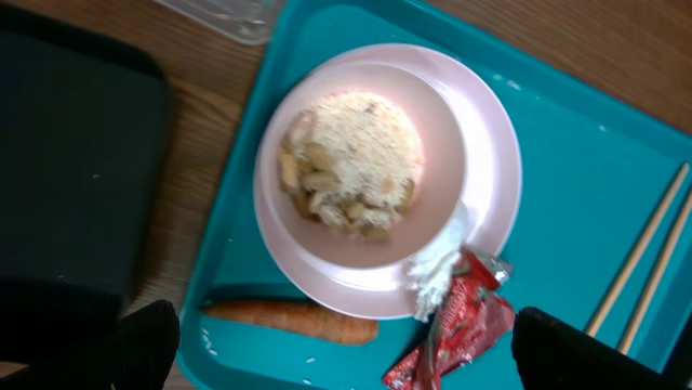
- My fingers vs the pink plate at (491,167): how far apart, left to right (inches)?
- Right by 4.2 in.
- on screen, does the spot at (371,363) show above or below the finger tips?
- Below.
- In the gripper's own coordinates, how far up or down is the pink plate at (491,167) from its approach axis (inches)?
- Down by 0.9 in.
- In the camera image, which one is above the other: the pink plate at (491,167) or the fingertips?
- The pink plate at (491,167).
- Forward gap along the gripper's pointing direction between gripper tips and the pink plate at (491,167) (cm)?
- 17.1 cm.
